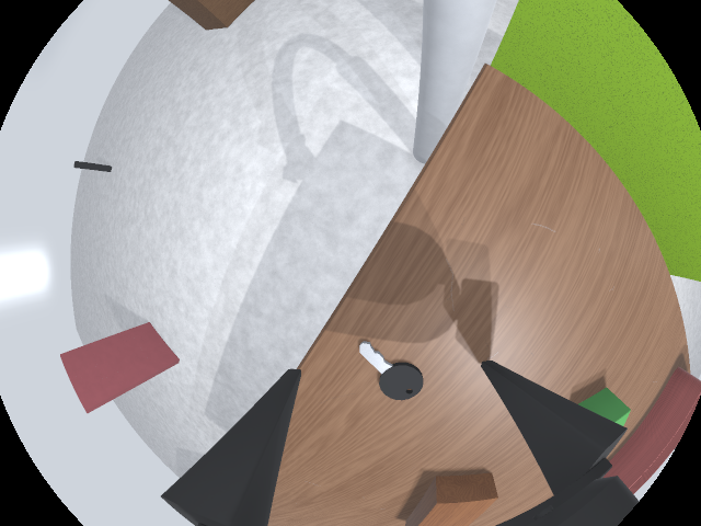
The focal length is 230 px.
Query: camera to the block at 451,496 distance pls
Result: about 10.1 centimeters
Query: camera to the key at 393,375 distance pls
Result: about 11.9 centimeters
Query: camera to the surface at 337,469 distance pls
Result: about 14.3 centimeters
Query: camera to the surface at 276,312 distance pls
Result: about 91.9 centimeters
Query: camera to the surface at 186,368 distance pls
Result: about 113.2 centimeters
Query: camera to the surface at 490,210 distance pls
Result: about 10.3 centimeters
